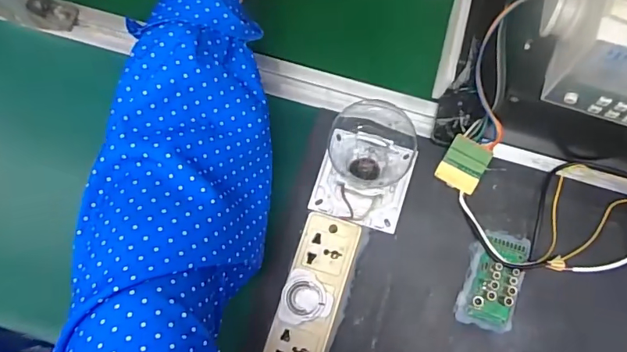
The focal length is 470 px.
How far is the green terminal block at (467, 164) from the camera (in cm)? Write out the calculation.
Edge pixels: (476, 142), (451, 187)
True span ≈ 5.0 cm
Span in pixels = √((476 − 451)² + (187 − 142)²) = 51 px
Distance = focal length × true span / span in pixels = 470 × 5.0 / 51 = 46.1 cm
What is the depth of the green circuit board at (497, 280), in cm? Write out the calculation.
Edge pixels: (503, 233), (488, 324)
True span ≈ 8.6 cm
Span in pixels = √((503 − 488)² + (324 − 233)²) = 92 px
Distance = focal length × true span / span in pixels = 470 × 8.6 / 92 = 43.9 cm
